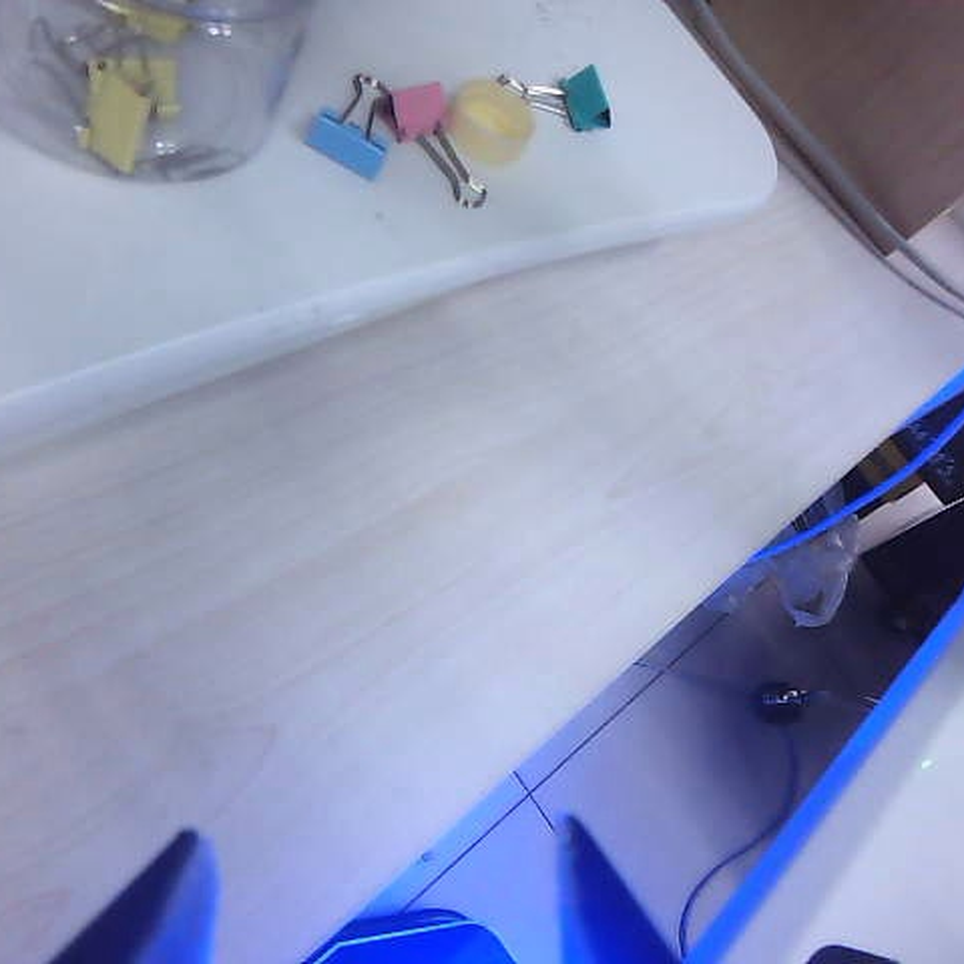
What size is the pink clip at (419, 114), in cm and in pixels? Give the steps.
Actual size: about 1.7 cm
Endpoints: (415, 86), (423, 136)
Size in the image = sqrt((423 - 415)^2 + (136 - 86)^2) = 51 px
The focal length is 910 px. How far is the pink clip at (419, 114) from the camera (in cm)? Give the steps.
Depth = focal length * actual size / size in the image = 910 * 1.7 / 51 = 30.3 cm
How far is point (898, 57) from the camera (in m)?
0.542
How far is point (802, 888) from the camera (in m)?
0.311
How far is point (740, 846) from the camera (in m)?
1.208
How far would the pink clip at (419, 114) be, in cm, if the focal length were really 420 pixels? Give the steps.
Depth = focal length * actual size / size in the image = 420 * 1.7 / 51 = 14.0 cm
